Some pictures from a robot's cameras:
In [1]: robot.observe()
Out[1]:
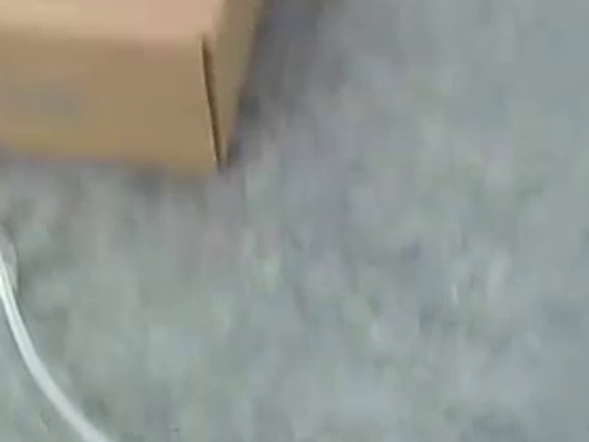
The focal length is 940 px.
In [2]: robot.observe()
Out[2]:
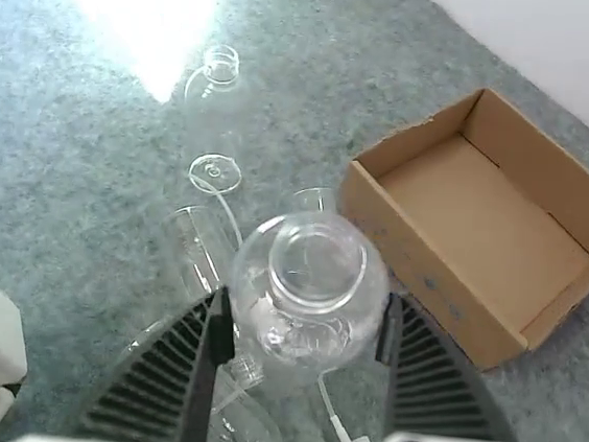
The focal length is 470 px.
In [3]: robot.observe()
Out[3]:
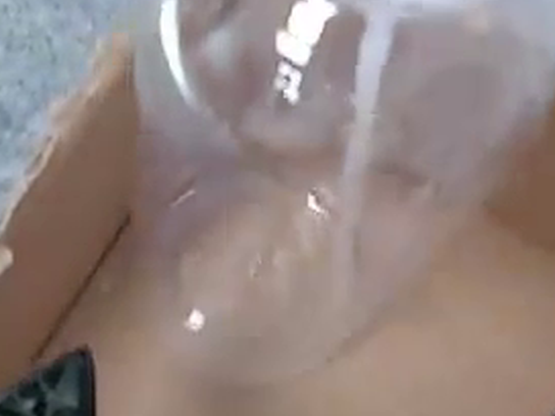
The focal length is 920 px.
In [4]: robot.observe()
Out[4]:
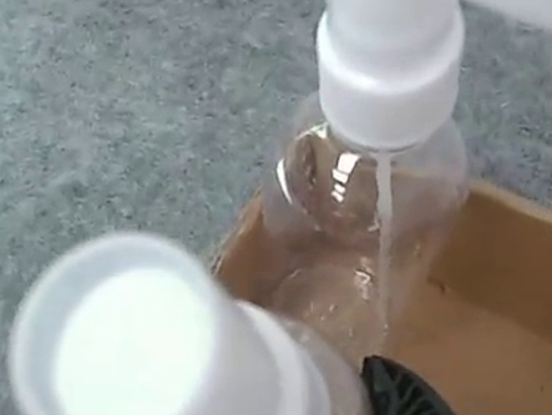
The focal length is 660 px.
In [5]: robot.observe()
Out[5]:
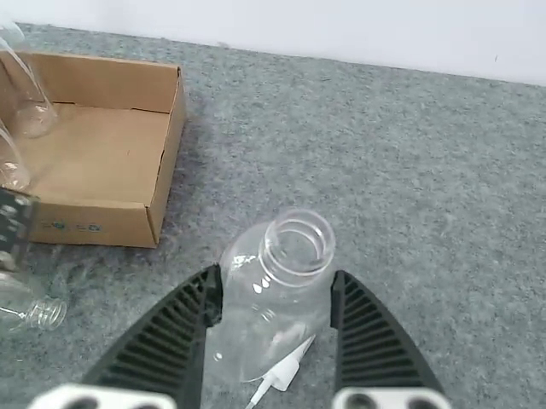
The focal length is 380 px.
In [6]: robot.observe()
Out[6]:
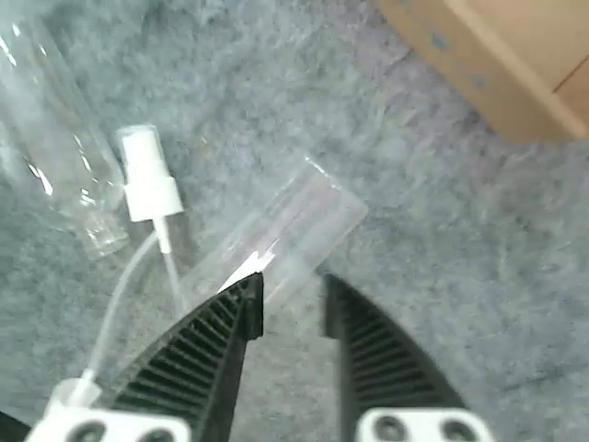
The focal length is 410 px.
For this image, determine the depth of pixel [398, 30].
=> It's about 19.8 centimeters away.
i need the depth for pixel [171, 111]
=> I'd say 20.1 centimeters.
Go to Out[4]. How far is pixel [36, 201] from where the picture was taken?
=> About 23.6 centimeters.
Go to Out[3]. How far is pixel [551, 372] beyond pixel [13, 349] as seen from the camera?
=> About 2.7 centimeters.
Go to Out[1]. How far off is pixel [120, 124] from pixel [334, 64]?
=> Somewhere around 7.0 centimeters.
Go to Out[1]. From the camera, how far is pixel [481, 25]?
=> About 29.7 centimeters from the camera.
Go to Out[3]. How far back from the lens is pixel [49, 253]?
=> About 14.1 centimeters from the camera.
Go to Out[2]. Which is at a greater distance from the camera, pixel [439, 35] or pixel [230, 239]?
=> Pixel [439, 35] lies farther out.
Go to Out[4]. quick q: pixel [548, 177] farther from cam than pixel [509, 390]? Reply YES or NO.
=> YES.
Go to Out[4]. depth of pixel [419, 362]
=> Depth: 20.7 centimeters.
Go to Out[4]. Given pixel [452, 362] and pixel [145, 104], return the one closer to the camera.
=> It's pixel [452, 362].
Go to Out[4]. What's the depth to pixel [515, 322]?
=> 21.4 centimeters, roughly.
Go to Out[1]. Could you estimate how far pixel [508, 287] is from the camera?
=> The depth is 24.7 centimeters.
